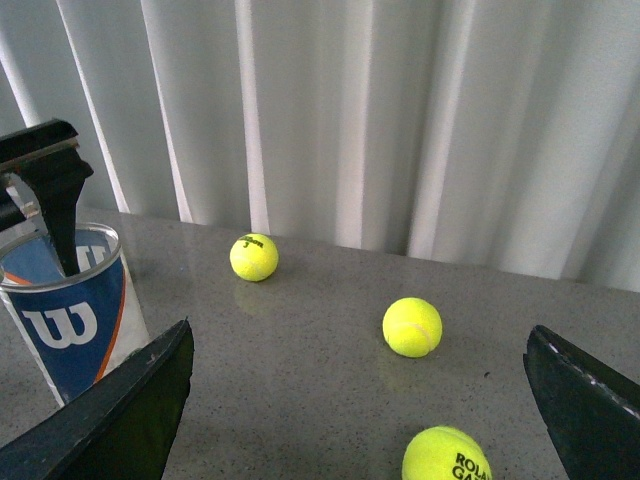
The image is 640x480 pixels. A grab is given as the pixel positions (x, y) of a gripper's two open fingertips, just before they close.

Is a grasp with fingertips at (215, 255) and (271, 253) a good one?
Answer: No

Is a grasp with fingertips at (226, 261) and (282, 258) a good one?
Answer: Yes

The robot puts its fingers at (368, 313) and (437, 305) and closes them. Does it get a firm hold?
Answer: No

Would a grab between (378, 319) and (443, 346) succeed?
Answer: Yes

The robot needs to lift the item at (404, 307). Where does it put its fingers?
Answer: [[374, 326], [450, 333]]

